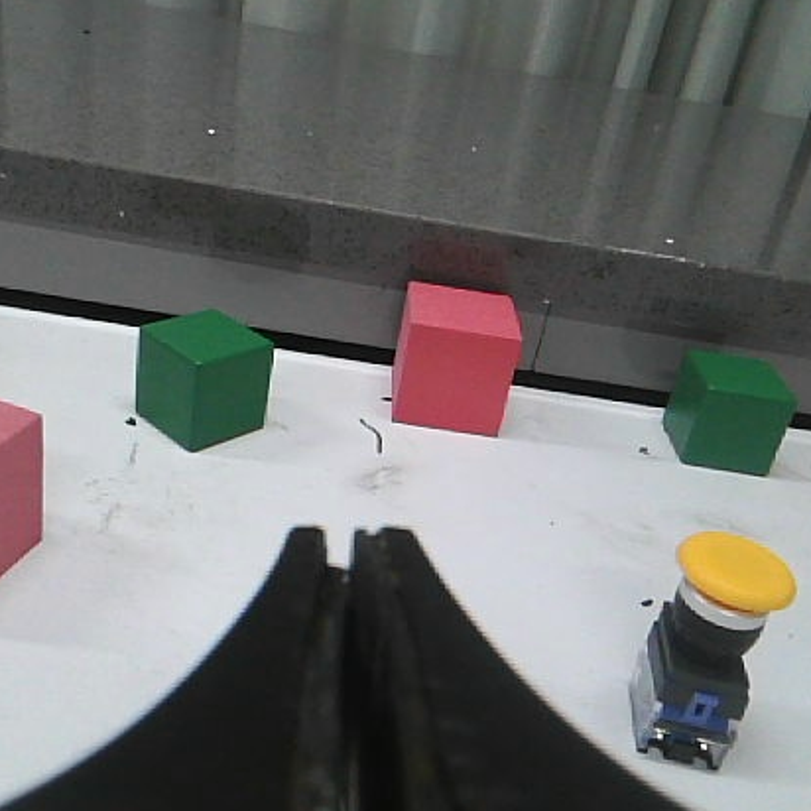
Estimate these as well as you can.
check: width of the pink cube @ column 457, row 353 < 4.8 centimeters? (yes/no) no
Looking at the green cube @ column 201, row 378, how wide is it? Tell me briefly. About 6.3 centimeters across.
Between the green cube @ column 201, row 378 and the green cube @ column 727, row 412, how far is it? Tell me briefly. Best guess: 27.7 centimeters.
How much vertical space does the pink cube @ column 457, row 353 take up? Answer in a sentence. I'd say 6.0 centimeters.
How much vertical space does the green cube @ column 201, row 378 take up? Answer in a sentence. I'd say 4.9 centimeters.
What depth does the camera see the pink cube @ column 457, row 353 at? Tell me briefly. 50.0 centimeters or so.
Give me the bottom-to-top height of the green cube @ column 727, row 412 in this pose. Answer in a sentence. It stands 4.9 centimeters high.
